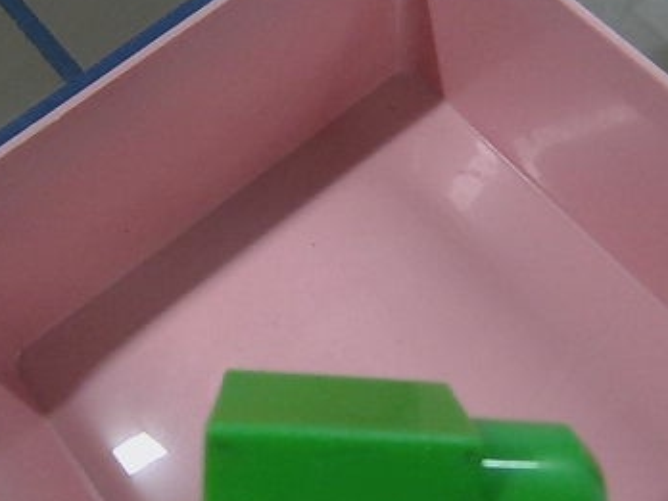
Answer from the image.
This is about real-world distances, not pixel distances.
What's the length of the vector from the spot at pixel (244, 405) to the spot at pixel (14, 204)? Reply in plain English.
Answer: roughly 22.2 cm
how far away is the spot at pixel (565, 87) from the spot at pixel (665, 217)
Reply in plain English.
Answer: About 6.0 cm.
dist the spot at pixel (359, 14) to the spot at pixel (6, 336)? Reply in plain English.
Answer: About 19.4 cm apart.
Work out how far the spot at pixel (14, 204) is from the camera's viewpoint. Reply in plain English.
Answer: 31.1 cm, roughly.
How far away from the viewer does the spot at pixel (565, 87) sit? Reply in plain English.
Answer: 32.8 cm or so.
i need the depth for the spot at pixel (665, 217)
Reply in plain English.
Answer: That's 32.6 cm.
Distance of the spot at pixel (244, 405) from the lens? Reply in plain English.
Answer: Estimated at 11.6 cm.
